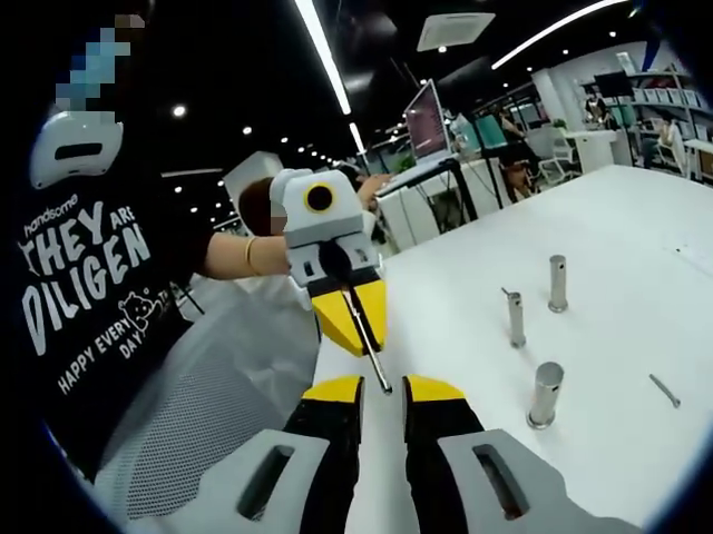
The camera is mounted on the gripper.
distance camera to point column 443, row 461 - 47 mm
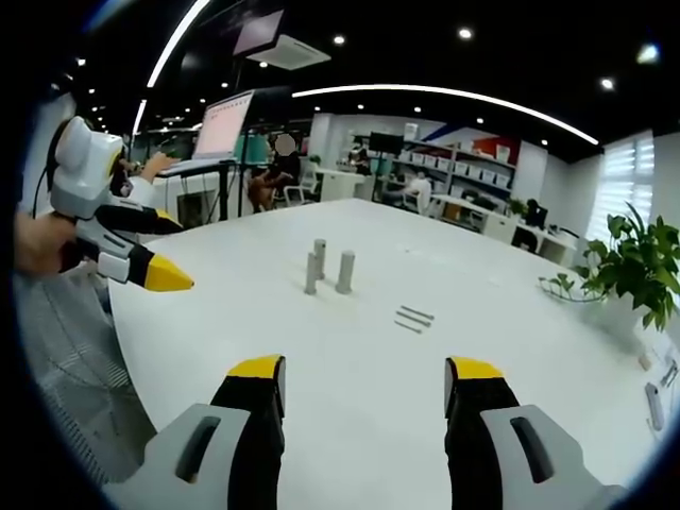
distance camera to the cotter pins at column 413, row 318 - 309 mm
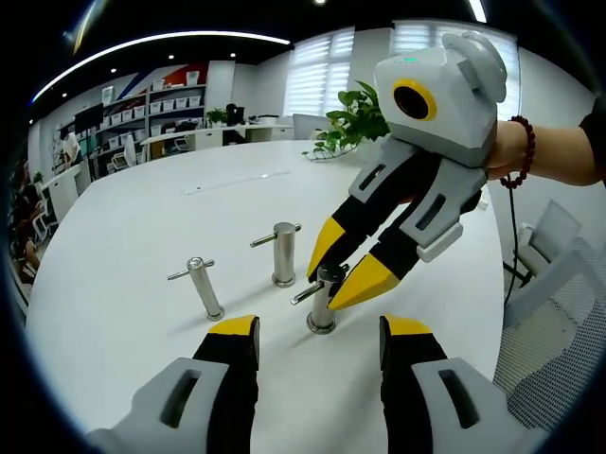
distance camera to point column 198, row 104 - 3523 mm
